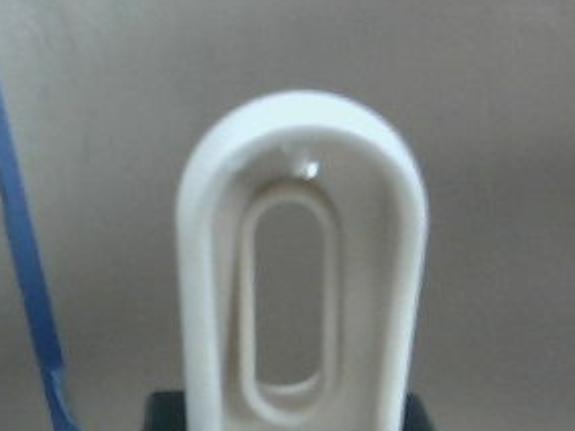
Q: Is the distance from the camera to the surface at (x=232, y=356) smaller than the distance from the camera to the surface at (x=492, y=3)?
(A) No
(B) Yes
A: B
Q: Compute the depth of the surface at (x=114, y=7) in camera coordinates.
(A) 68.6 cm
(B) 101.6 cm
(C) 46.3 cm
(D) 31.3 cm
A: D
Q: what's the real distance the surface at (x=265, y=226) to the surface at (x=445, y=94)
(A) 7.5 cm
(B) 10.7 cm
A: A
